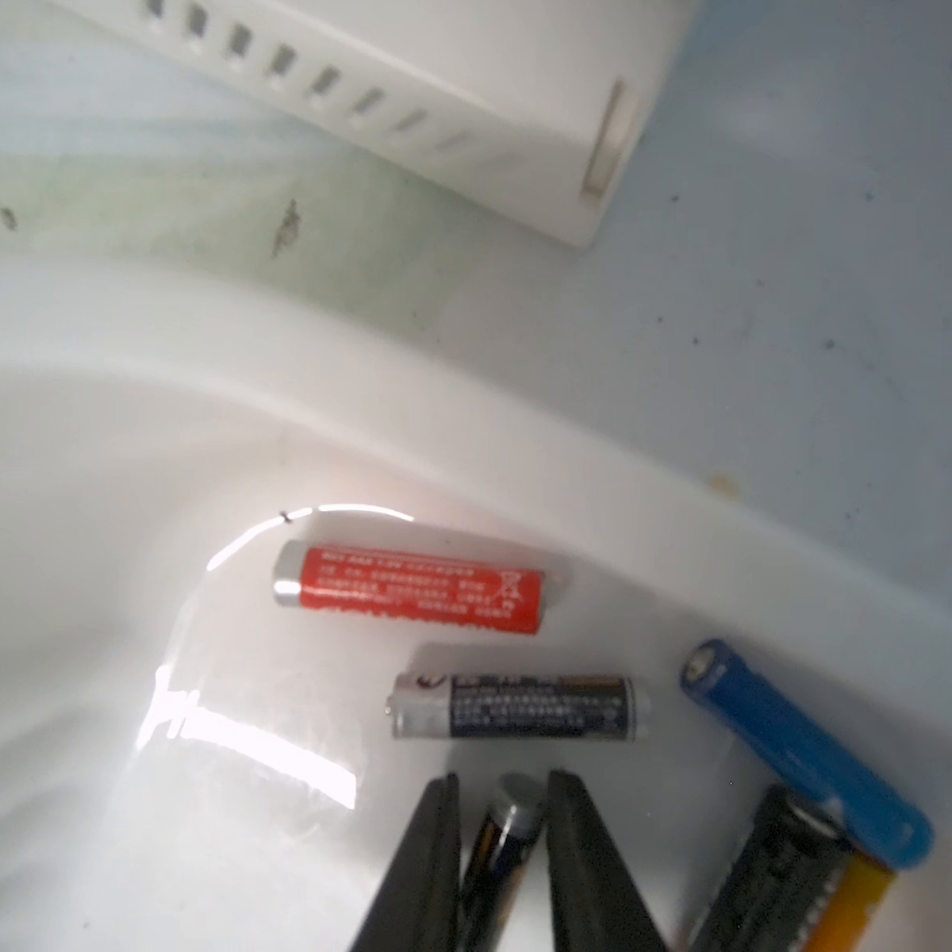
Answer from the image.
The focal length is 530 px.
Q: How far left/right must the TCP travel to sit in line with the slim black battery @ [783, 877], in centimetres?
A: Right: 4.9 centimetres.
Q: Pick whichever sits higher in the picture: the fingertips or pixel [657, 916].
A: The fingertips.
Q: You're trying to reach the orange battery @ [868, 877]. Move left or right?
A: Right.
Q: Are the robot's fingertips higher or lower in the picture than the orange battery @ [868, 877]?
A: Higher.
